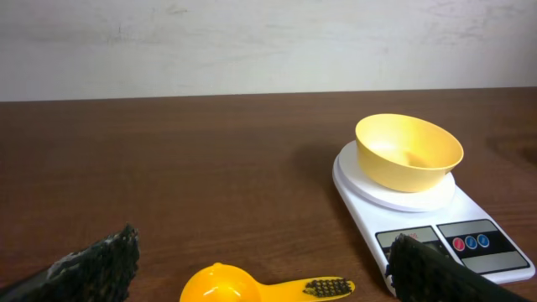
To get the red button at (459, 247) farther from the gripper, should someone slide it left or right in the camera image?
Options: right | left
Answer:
right
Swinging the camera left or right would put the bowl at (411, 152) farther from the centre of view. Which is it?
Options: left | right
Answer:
left
